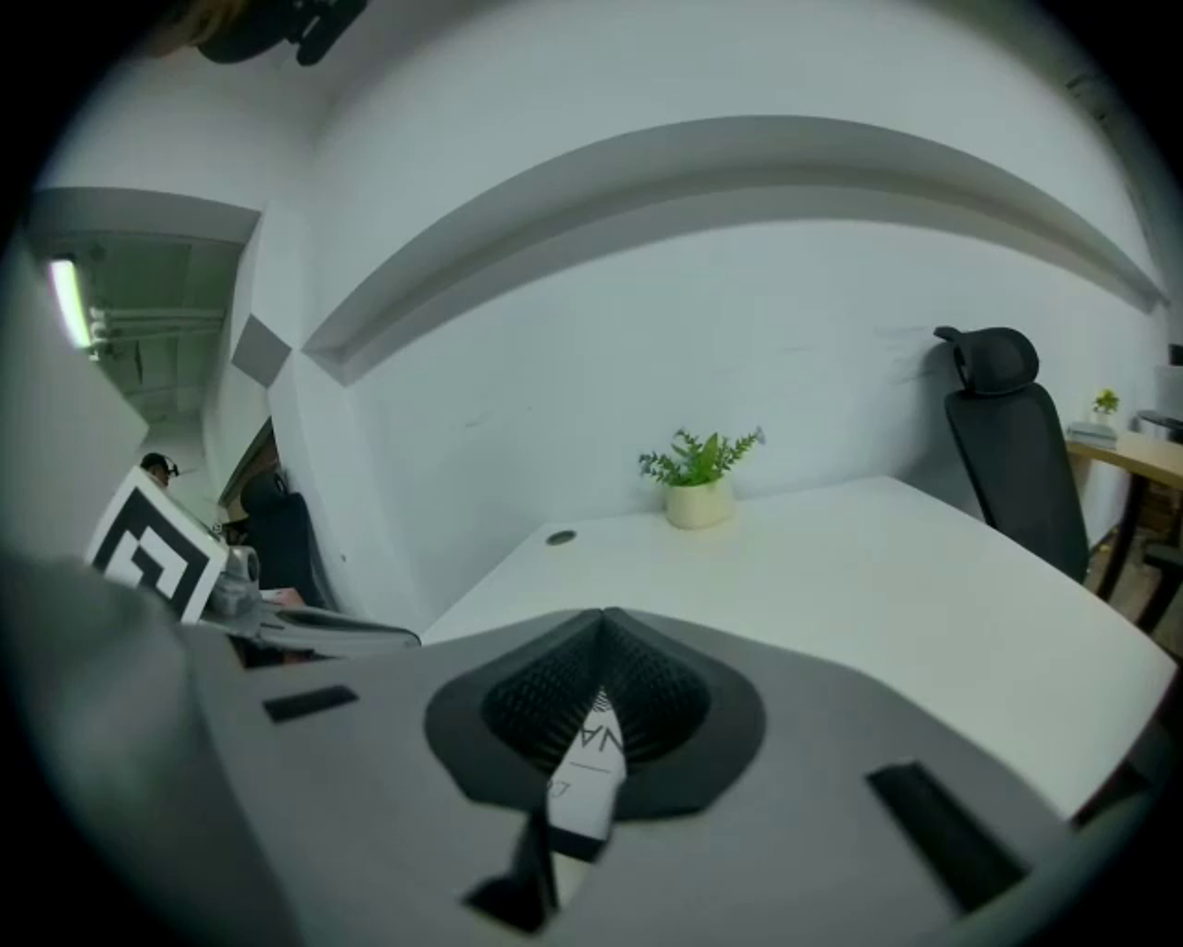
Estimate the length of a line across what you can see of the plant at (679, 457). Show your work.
Actual size: about 19.2 cm
Opposite edges: (640, 458), (741, 456)
Size in the image = sqrt((741 - 640)^2 + (458 - 456)^2) = 101 px
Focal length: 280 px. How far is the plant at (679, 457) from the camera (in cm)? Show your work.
Depth = focal length * actual size / size in the image = 280 * 19.2 / 101 = 53.2 cm
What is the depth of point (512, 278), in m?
0.585
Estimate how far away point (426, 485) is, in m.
0.792
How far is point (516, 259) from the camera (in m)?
0.572
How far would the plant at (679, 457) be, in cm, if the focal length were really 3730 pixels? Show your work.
Depth = focal length * actual size / size in the image = 3730 * 19.2 / 101 = 709.1 cm
